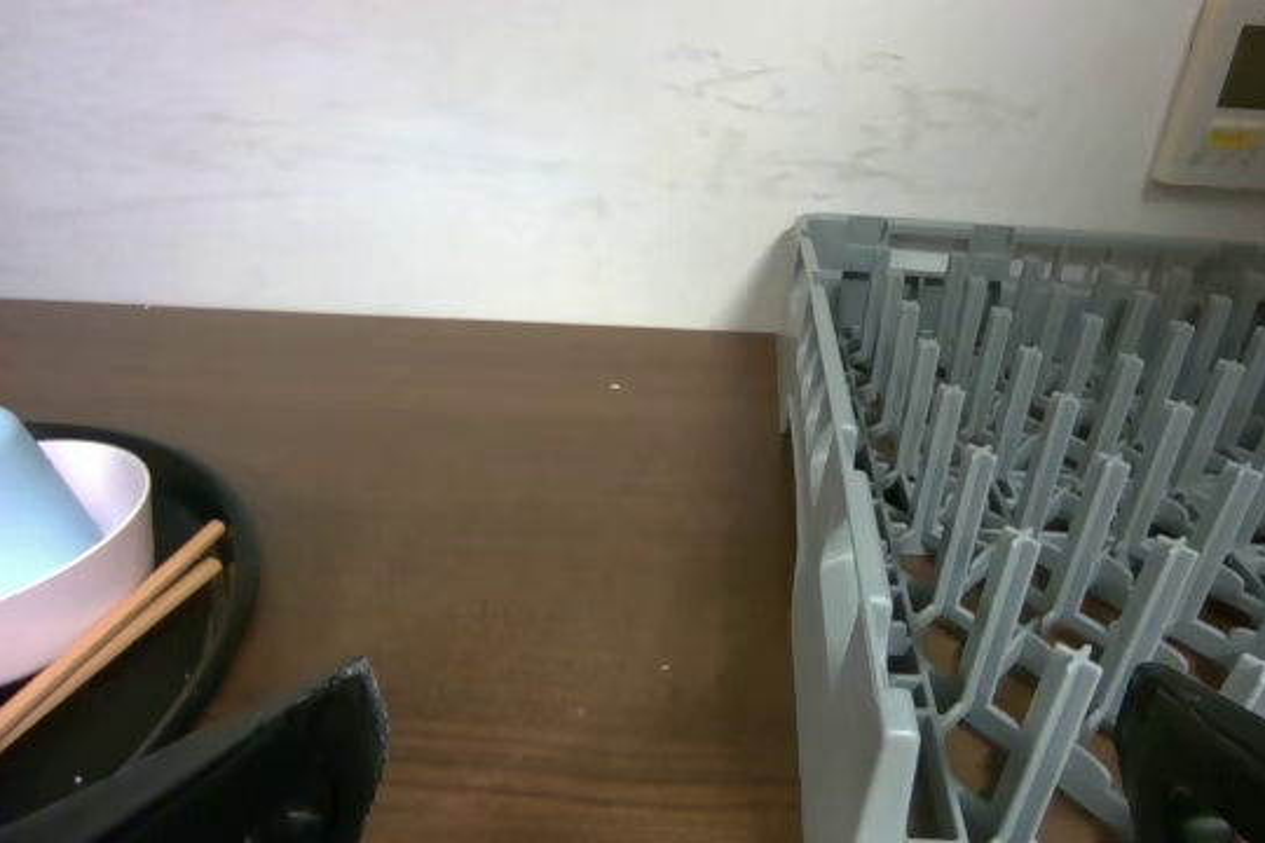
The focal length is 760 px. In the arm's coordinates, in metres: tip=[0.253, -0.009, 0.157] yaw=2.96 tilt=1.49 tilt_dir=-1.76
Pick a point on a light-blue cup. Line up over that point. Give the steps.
Light-blue cup: pixel (48, 528)
Spot straight below the gripper: below the image
Error right in the image ≈ -0.263 m
Error up in the image ≈ 0.168 m
Image right, in the arm's axes = (cos(yaw), sin(yaw)) = (cos(2.96), sin(2.96)) = (-0.984, 0.181)
Image up, in the arm's axes = (-sin(yaw), cos(yaw)) = (-0.181, -0.984)
Move = error right * image right + error up * image up = -0.263 * (-0.984, 0.181) + 0.168 * (-0.181, -0.984) = (0.228, -0.213) m
New position = tip + move = (0.253, -0.009) + (0.228, -0.213) = (0.481, -0.222) m
Distance to move = sqrt(0.228^2 + (-0.213)^2) = 0.312 m
Lined up before moving (within 0.02 m)? 0.312 >= 0.02, so no
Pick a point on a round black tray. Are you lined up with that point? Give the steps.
Round black tray: pixel (141, 701)
Spot straight below the gripper: below the image
Error right in the image ≈ -0.216 m
Error up in the image ≈ 0.128 m
Image right, in the arm's axes = (cos(yaw), sin(yaw)) = (cos(2.96), sin(2.96)) = (-0.984, 0.181)
Image up, in the arm's axes = (-sin(yaw), cos(yaw)) = (-0.181, -0.984)
Move = error right * image right + error up * image up = -0.216 * (-0.984, 0.181) + 0.128 * (-0.181, -0.984) = (0.189, -0.165) m
New position = tip + move = (0.253, -0.009) + (0.189, -0.165) = (0.442, -0.174) m
Distance to move = sqrt(0.189^2 + (-0.165)^2) = 0.251 m
Lined up (within 0.02 m)? 0.251 >= 0.02, so no
